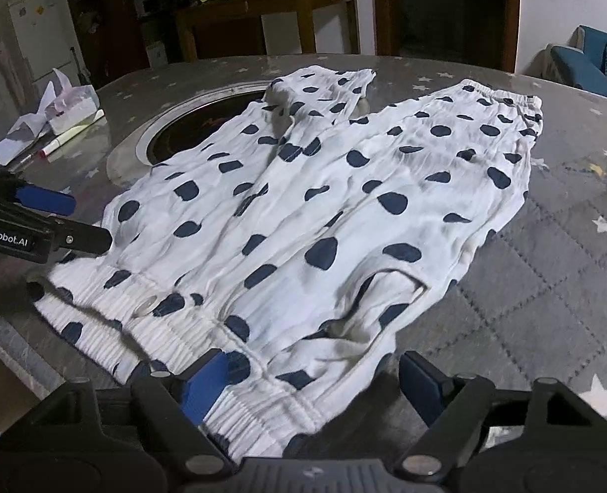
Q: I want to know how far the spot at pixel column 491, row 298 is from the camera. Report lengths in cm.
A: Somewhere near 19.2 cm.
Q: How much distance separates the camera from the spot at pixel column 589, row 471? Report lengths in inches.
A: That's 1.5 in.
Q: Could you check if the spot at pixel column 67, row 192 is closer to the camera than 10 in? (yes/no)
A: No.
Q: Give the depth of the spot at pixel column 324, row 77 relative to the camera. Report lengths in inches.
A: Depth: 19.6 in.
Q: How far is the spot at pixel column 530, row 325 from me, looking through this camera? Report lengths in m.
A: 0.175 m from the camera.
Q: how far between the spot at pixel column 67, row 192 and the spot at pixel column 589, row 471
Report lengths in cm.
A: ~47.7 cm
